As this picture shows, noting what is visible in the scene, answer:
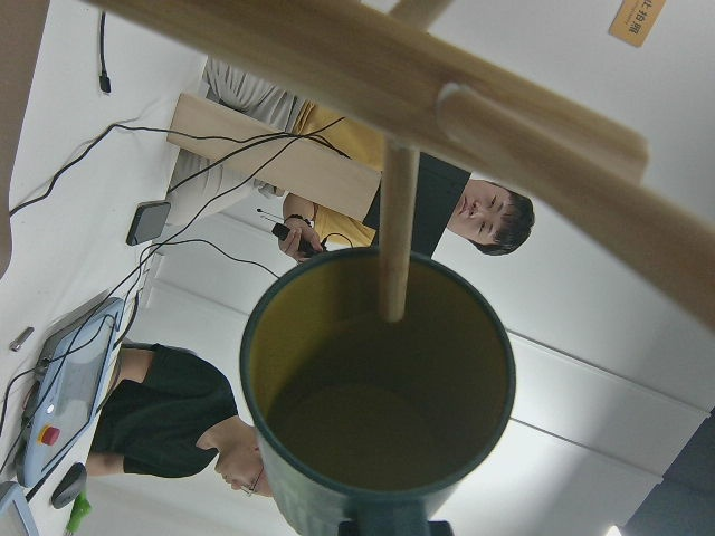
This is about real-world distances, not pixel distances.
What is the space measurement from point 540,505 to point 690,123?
2053 mm

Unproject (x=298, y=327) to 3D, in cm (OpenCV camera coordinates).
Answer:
(-1.9, 1.8, 16.4)

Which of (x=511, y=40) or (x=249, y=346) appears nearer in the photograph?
(x=249, y=346)

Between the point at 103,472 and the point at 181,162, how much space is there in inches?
42.96

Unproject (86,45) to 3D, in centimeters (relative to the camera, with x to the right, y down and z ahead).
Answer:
(-30.8, -25.6, 58.6)

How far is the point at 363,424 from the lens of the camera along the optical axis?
18.7 cm

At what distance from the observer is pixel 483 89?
113 millimetres

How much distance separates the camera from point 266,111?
1.33 m

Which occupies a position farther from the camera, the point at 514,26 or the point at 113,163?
the point at 514,26

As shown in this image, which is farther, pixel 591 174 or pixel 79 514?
pixel 79 514

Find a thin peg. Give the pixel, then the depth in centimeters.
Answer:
[398, 223], 14.6 centimeters

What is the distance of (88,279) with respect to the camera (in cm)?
86.4

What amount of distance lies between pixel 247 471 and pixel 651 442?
221.3 cm

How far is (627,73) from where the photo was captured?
213.2 centimetres

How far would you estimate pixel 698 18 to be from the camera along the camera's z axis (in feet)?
6.77

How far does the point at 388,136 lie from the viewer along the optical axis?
12.5cm

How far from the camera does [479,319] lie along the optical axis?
15.0 centimetres

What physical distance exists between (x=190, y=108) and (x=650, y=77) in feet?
6.53
